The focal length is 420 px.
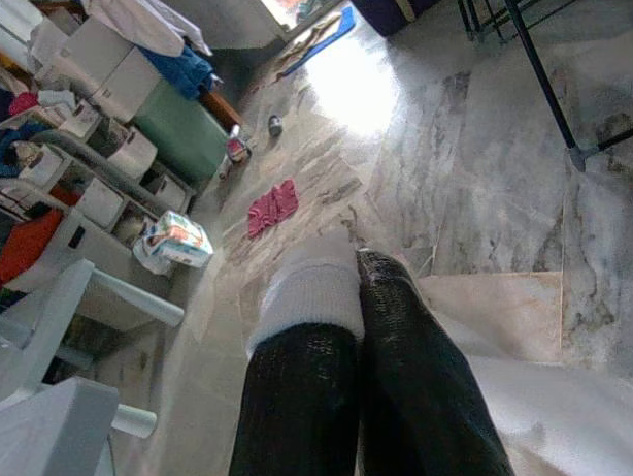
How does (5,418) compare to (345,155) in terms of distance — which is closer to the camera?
(5,418)

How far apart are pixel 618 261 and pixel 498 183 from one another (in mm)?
358

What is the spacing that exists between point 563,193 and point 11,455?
1.082 metres

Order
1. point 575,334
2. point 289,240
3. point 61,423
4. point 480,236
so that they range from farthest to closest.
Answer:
point 289,240 > point 480,236 > point 575,334 > point 61,423

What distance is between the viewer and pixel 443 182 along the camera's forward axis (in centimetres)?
121.3

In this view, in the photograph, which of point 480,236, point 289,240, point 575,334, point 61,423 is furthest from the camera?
point 289,240

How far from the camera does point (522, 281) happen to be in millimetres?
908

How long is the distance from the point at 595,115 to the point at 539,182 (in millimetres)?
224

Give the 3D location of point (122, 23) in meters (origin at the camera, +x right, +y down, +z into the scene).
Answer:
(-0.912, -1.007, 1.928)

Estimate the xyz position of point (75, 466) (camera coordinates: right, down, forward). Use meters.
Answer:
(-0.207, 0.196, 0.354)

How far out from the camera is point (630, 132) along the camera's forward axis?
0.916 meters

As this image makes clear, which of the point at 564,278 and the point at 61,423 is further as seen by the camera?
the point at 564,278

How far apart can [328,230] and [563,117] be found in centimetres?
75.3

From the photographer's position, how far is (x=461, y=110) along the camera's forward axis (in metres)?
1.341

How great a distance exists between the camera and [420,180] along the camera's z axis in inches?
50.32

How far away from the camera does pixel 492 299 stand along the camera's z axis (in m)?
0.925

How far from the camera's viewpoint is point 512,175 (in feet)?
3.532

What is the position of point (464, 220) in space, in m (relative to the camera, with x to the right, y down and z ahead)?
(0.391, -0.047, 1.092)

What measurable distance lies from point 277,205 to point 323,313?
5.371 ft

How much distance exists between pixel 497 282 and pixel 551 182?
0.289 metres

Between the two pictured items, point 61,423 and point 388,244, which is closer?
point 61,423

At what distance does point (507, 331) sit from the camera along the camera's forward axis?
86.8 cm

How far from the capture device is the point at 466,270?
1.006m
